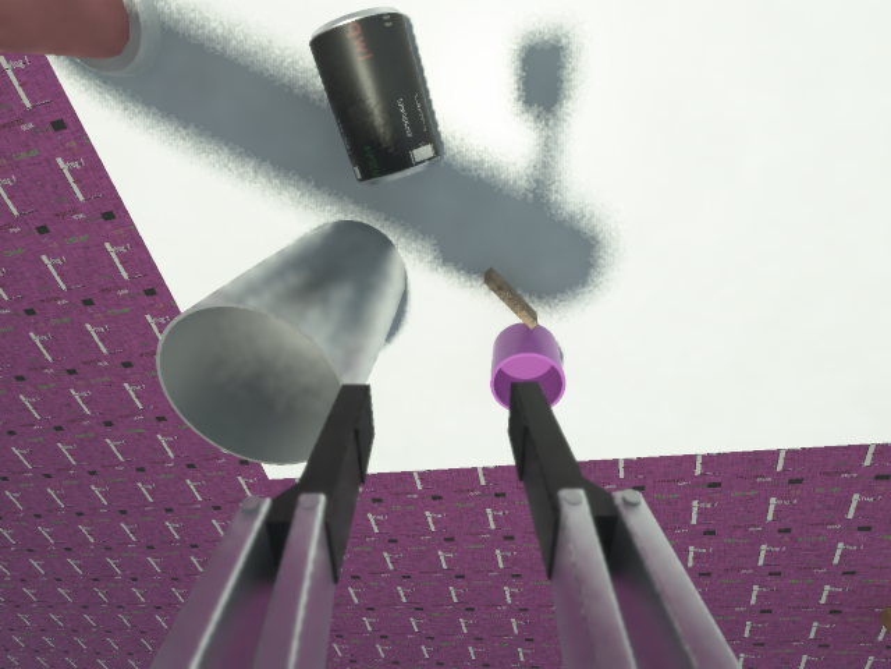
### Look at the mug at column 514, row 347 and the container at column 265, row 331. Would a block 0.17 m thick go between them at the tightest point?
no

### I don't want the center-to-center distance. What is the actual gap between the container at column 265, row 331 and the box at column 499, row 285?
0.08 m

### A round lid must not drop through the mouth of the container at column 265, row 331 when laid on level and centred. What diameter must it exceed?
0.12 m

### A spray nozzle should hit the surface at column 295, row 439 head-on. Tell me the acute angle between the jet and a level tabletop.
0°

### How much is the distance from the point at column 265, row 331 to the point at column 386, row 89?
0.23 m

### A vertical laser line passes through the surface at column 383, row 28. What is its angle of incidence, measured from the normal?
45°

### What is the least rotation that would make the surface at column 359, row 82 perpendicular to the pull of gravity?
1°

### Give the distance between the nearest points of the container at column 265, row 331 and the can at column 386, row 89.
0.04 m

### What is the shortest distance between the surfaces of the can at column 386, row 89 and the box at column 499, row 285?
0.11 m

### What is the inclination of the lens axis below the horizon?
61°

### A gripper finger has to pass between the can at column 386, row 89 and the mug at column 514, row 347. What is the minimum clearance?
0.18 m

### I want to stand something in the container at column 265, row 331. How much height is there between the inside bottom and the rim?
0.21 m

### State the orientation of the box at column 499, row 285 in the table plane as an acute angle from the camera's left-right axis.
44°

